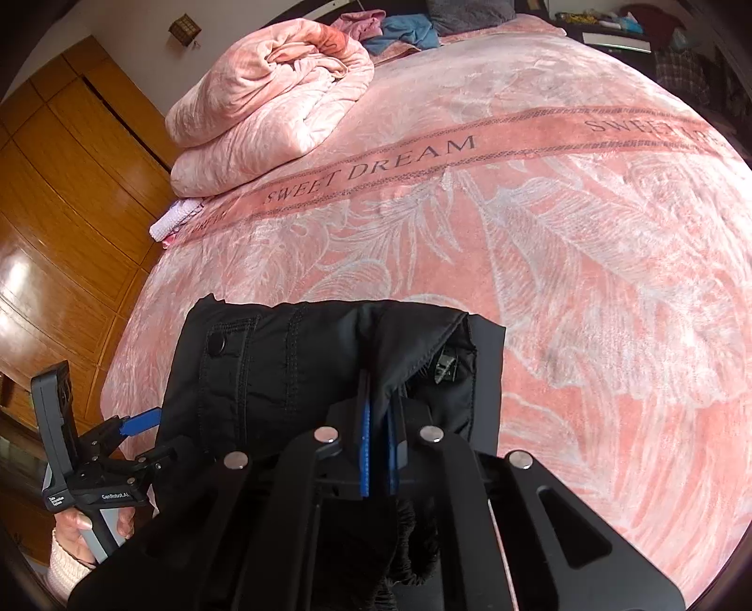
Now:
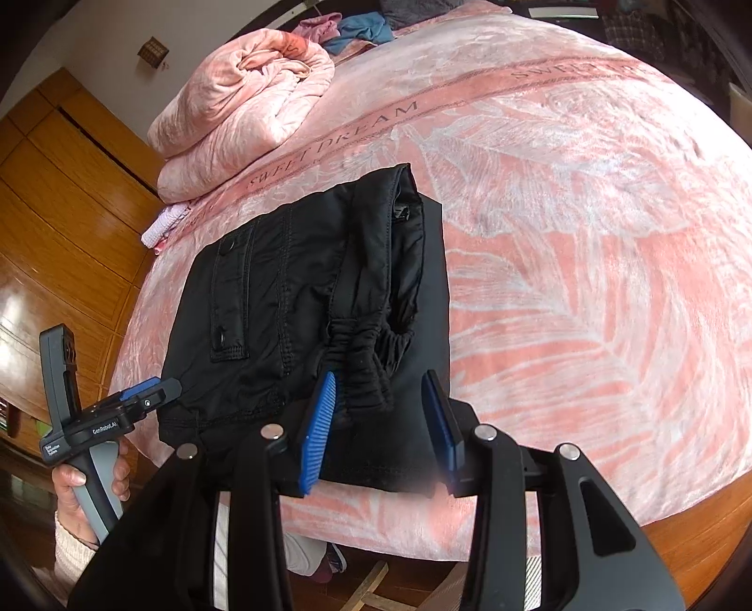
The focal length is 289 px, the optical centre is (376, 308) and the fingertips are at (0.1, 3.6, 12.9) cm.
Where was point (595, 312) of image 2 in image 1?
[634, 497]
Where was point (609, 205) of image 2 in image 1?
[685, 360]
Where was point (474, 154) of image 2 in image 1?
[550, 245]
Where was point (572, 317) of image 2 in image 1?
[611, 502]
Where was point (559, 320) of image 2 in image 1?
[599, 504]
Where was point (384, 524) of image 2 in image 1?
out of view
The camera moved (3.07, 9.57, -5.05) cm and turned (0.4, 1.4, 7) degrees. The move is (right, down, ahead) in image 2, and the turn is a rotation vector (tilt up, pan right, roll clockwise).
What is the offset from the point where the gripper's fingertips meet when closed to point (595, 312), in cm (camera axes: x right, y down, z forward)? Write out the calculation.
In image 1: (634, 497)
Lens distortion: too large to triangulate
Depth by eye ≈ 14.3 cm
Right of the camera ≈ 13.8 cm
Down from the camera ≈ 0.3 cm
Offset = (right, down, depth) - fingertips = (13.8, 0.3, 14.3) - (0.1, 3.6, 12.9) = (13.7, -3.3, 1.4) cm
Is that point where the fingertips would close? no
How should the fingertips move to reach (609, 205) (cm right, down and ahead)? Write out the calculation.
In image 1: (685, 360)
Lens distortion: too large to triangulate
Depth by eye ≈ 16.8 cm
Right of the camera ≈ 19.2 cm
Down from the camera ≈ -8.5 cm
Offset = (right, down, depth) - fingertips = (19.2, -8.5, 16.8) - (0.1, 3.6, 12.9) = (19.1, -12.1, 3.9) cm
Is that point where the fingertips would close? no
